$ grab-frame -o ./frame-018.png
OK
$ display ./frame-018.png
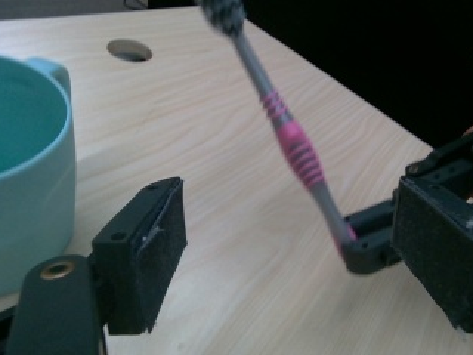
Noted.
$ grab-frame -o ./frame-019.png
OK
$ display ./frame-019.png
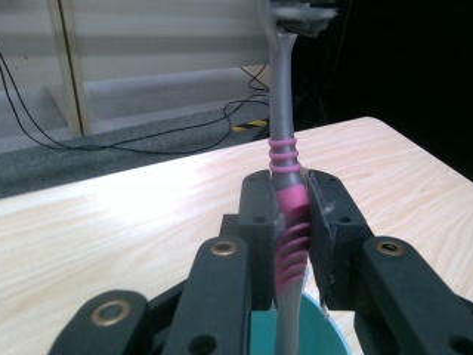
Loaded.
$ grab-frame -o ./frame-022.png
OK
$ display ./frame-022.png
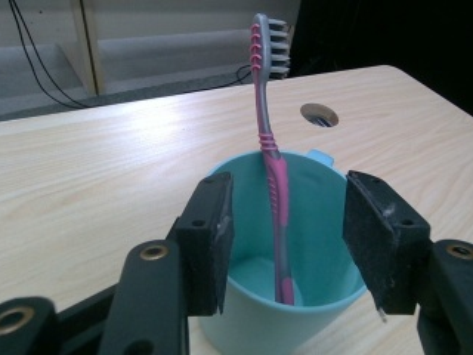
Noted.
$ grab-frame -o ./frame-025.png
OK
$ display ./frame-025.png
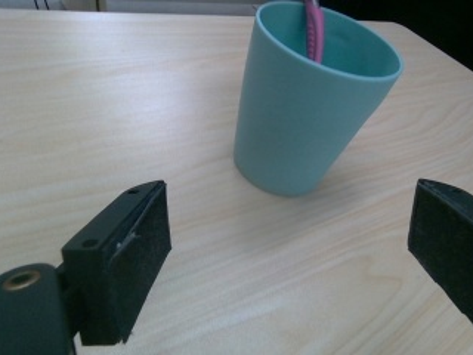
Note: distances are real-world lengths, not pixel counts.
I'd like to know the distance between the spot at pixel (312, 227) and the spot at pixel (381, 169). 103 mm
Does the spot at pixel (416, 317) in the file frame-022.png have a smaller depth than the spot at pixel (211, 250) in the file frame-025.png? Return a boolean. False
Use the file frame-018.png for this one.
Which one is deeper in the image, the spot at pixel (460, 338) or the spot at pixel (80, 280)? The spot at pixel (460, 338)
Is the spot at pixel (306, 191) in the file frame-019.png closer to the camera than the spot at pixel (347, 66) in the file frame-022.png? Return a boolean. True
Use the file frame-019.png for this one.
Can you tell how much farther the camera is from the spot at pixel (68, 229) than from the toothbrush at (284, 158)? 184 mm
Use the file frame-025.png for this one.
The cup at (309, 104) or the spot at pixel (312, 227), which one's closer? The cup at (309, 104)
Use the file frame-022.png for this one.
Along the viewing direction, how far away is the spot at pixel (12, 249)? 217 mm
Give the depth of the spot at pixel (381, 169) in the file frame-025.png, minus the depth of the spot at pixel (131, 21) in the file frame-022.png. -997 mm
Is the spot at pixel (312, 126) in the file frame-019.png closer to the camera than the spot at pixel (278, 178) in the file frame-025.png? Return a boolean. False
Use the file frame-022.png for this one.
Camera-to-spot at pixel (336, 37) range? 1334 mm
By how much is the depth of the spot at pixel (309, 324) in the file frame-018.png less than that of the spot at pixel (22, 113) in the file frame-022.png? 995 mm
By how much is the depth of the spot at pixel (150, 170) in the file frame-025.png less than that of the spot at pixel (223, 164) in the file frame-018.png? 86 mm
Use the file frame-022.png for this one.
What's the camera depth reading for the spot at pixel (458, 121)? 441 mm
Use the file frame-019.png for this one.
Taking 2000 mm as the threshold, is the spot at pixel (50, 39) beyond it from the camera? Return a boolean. False
